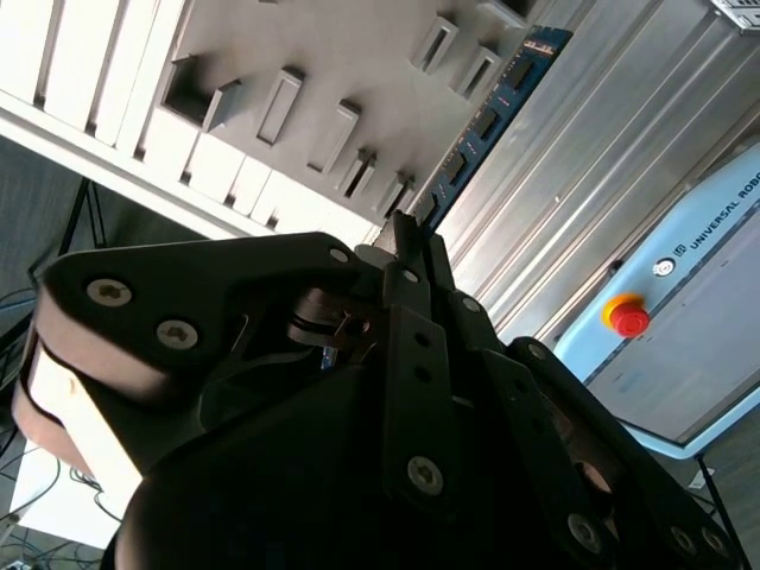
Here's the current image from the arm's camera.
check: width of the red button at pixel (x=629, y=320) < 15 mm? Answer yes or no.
No
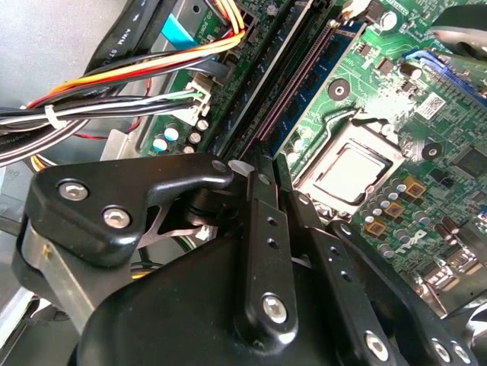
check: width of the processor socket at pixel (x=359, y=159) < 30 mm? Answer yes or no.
No
